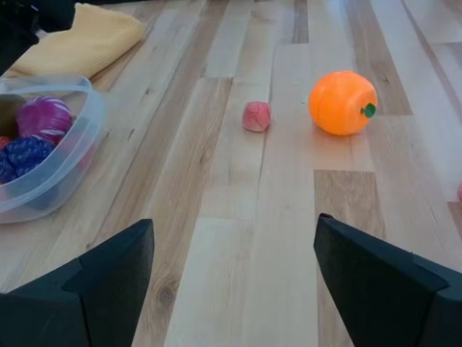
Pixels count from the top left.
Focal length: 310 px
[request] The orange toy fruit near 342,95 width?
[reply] 0.055 metres or so.
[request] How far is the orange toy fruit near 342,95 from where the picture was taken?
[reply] Somewhere near 0.259 metres.
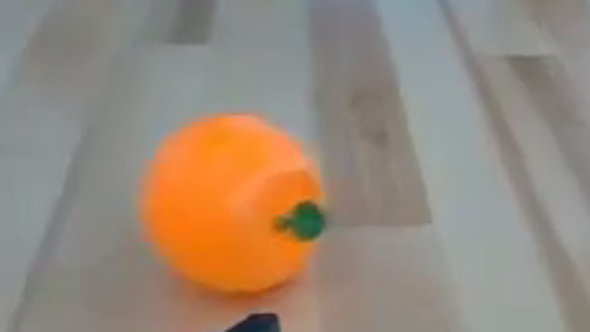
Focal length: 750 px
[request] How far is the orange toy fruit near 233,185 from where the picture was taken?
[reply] Somewhere near 0.216 metres.
